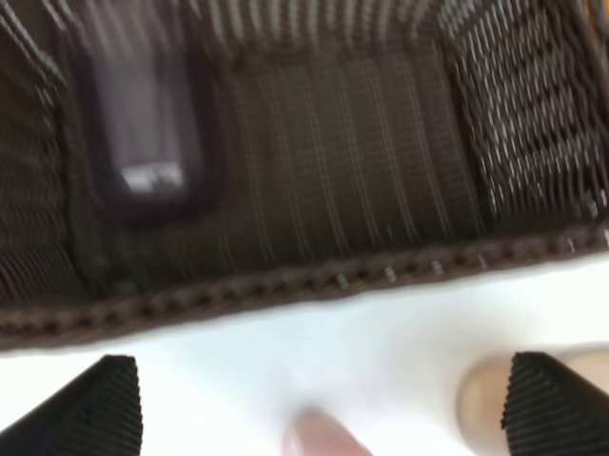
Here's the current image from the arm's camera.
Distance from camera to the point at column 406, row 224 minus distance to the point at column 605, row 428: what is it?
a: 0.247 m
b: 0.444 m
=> a: 0.247 m
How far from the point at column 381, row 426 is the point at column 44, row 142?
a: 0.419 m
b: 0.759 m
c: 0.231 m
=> c: 0.231 m
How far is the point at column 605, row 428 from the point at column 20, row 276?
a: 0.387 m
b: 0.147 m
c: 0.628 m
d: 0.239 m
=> d: 0.239 m
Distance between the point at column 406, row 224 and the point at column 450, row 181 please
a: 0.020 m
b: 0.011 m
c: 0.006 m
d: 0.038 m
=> d: 0.038 m
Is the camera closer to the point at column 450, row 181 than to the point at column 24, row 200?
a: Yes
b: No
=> b: No
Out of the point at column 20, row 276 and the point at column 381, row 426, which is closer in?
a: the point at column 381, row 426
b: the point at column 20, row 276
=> b: the point at column 20, row 276
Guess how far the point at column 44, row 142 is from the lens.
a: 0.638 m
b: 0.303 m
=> b: 0.303 m
